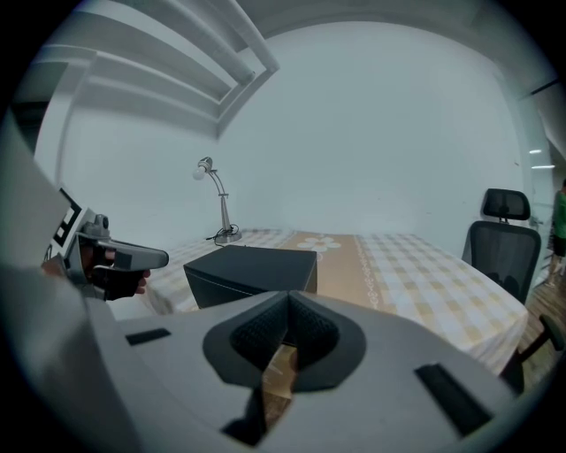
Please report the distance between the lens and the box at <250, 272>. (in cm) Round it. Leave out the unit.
17
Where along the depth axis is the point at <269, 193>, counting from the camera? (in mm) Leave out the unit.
774
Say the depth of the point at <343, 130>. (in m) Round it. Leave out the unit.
0.56
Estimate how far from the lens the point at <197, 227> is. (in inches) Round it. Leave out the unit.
30
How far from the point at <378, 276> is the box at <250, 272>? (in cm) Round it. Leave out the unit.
30
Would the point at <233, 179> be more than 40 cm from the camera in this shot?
yes
